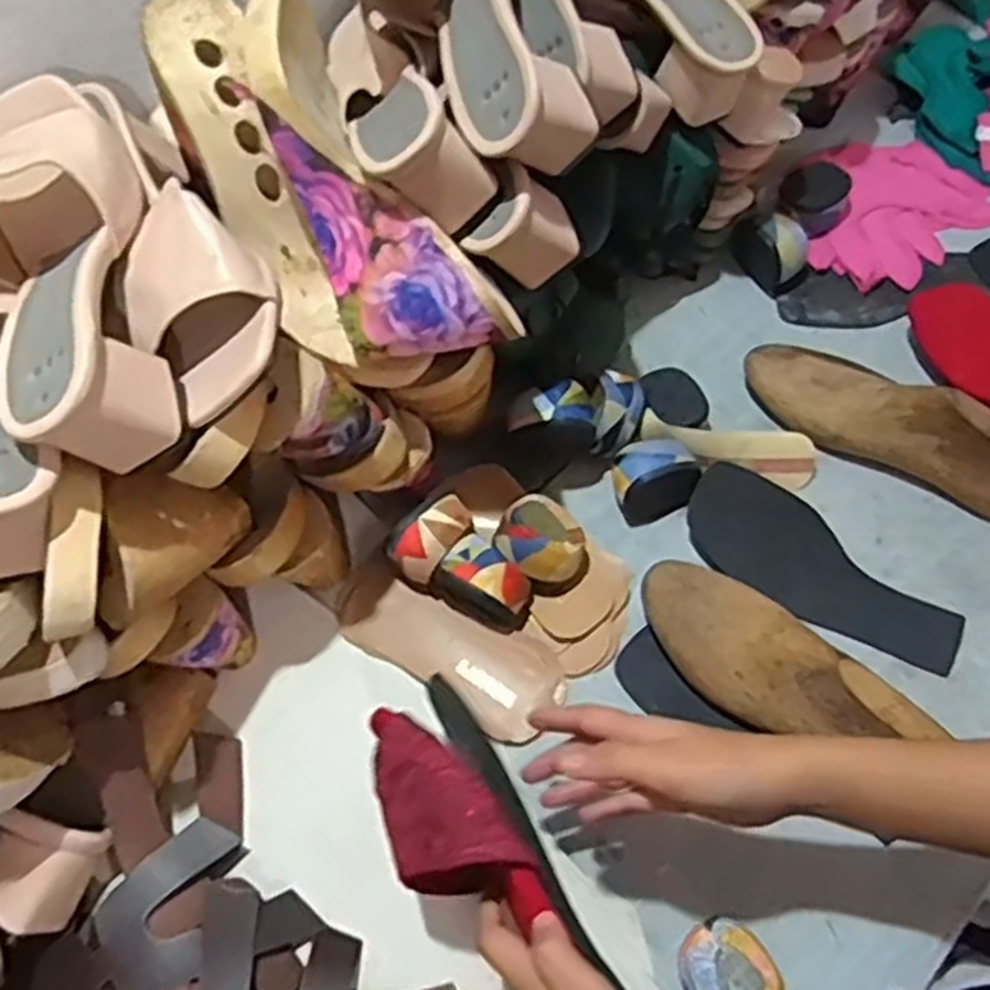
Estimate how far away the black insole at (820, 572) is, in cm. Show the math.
Edge pixels: (692, 496), (958, 650)
Physical size ≈ 21.8 cm
Size in pixels = sqrt((958 - 692)^2 + (650 - 496)^2) = 307 px
Focal length ≈ 900 px
Depth = focal length * physical size / size in pixels = 900 * 21.8 / 307 = 63.9 cm
